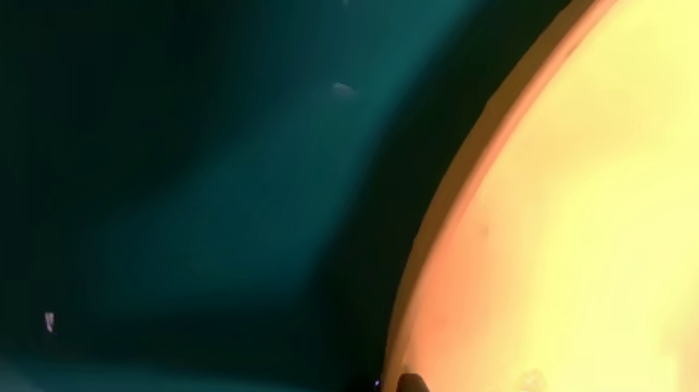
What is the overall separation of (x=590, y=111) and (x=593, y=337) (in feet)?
0.14

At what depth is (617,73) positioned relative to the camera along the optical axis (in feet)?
0.27

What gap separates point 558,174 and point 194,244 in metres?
0.06

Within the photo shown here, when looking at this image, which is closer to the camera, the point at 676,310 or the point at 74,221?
the point at 74,221

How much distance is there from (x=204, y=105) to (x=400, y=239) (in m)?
0.04

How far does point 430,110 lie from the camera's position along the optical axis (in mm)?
79

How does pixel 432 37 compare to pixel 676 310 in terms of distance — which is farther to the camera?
pixel 676 310

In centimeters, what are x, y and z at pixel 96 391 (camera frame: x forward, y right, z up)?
(8.6, -3.9, -3.0)

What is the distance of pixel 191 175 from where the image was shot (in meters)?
0.08

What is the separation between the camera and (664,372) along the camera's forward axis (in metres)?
0.11

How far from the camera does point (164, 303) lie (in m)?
0.08

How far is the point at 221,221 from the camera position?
0.08 m

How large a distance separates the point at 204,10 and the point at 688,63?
0.241ft

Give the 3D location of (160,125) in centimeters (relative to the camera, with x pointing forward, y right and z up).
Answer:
(7.3, -2.5, 0.9)

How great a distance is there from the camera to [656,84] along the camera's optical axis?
0.08m

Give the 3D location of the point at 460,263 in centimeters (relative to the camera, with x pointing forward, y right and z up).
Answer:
(8.8, 1.8, -1.1)

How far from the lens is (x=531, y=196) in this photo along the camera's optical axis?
86 millimetres

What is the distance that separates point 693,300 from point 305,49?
8.8 centimetres

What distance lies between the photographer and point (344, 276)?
8.6cm
